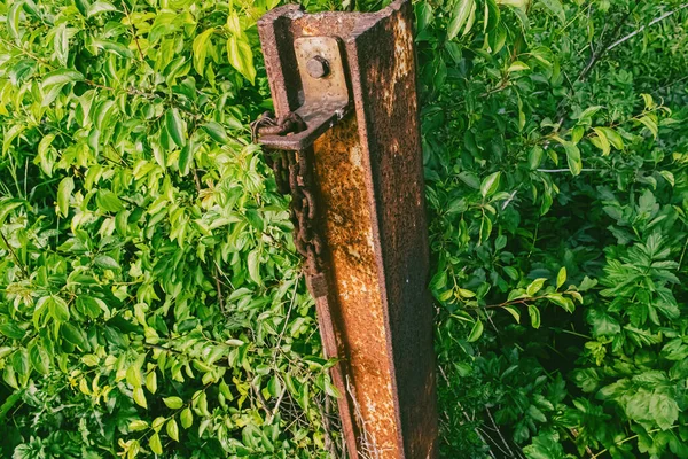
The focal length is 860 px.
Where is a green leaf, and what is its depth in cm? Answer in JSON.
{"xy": [241, 57], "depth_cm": 112.5}
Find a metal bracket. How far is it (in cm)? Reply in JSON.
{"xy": [317, 92], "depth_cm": 104.3}
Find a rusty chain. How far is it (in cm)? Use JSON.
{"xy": [294, 185], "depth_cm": 110.8}
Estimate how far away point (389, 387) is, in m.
1.275
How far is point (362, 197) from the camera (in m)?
1.101
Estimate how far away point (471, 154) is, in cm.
142.0
